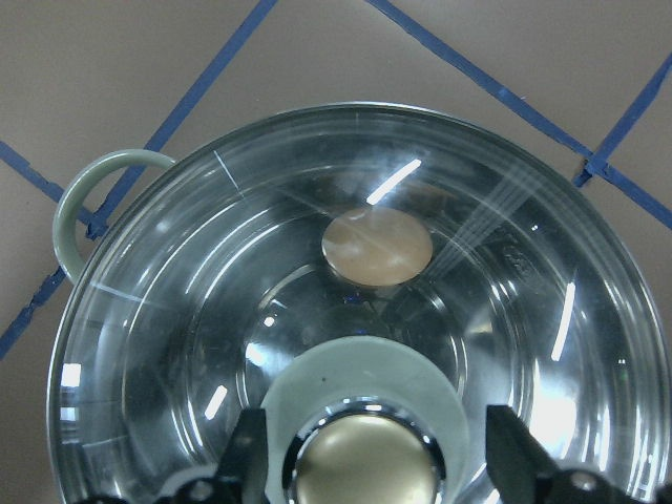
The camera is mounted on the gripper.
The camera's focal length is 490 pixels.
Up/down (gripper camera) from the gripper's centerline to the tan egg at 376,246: Up.
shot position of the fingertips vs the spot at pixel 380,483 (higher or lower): Higher.
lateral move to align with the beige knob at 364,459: Left 0.4 cm.
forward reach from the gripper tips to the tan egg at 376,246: 9.8 cm.
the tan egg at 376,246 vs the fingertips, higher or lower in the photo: Higher.
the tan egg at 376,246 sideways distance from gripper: Right 0.8 cm.
